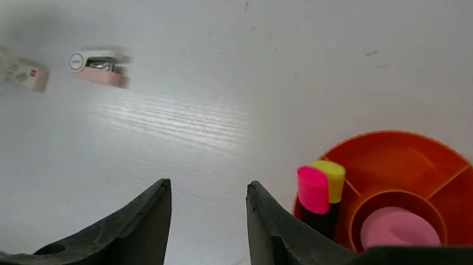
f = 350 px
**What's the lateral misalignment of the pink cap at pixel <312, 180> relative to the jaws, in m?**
Right: 0.072 m

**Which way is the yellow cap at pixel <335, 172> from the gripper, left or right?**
Right

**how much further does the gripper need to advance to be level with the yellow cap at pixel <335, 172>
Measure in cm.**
6.9 cm

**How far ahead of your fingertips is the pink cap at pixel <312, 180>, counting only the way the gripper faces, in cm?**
6.2 cm

